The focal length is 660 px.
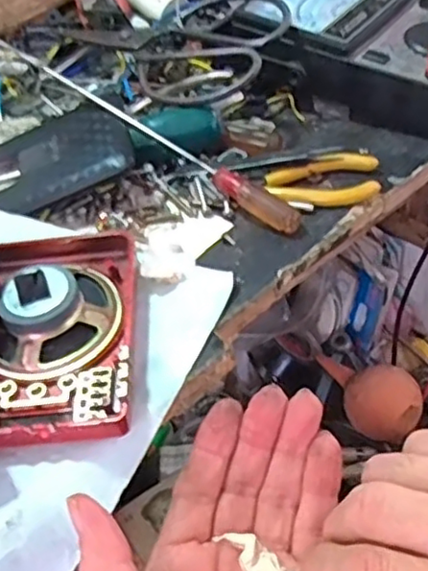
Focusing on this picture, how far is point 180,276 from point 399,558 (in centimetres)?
18.0

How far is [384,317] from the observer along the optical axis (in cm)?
51.4

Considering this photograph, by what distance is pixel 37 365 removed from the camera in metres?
0.31

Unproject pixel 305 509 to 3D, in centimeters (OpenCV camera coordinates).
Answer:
(3.9, 9.7, 28.1)

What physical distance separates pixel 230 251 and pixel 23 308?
11.7cm

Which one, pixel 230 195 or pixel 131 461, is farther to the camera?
pixel 230 195

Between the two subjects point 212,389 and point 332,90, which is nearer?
point 212,389

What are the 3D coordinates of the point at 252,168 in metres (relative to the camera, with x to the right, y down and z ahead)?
(0.023, -0.071, 0.404)

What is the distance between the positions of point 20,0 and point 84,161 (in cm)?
22.8

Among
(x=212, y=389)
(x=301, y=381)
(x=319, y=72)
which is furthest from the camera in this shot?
(x=301, y=381)

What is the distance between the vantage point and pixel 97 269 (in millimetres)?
349

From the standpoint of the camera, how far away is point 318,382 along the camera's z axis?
48.7 centimetres

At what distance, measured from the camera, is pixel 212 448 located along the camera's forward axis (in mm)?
292

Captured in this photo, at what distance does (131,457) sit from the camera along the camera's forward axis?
0.935 feet

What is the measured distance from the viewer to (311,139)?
43.6 cm

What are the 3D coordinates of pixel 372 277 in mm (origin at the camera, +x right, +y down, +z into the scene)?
(118, -5, 492)

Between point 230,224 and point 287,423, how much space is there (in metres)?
0.14

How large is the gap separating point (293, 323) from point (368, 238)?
0.285 ft

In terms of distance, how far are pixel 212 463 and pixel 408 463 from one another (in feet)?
0.29

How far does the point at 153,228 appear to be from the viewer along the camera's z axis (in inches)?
15.19

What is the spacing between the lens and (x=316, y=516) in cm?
27.9

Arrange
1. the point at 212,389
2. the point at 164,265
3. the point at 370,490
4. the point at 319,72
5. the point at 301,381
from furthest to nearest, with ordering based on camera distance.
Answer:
the point at 301,381, the point at 319,72, the point at 164,265, the point at 212,389, the point at 370,490
